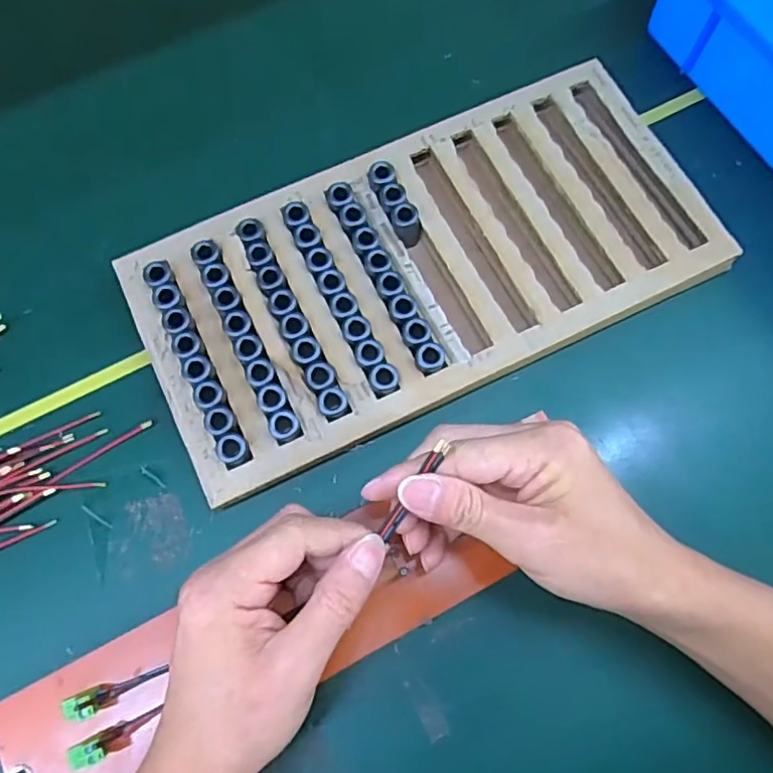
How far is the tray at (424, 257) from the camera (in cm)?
39.8
